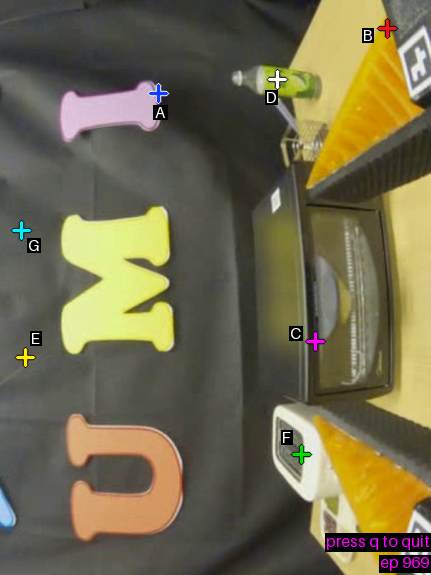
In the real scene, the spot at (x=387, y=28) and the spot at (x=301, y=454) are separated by 0.583 m, point to point.
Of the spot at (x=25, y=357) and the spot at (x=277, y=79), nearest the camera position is the spot at (x=277, y=79).
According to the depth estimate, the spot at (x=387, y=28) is 0.085 m from the camera.
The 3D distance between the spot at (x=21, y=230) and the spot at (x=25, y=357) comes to 0.331 m.
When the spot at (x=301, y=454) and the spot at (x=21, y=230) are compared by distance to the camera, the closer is the spot at (x=301, y=454).
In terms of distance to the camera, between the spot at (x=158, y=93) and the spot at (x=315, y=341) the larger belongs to the spot at (x=158, y=93).
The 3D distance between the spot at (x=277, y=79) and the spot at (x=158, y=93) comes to 0.445 m.
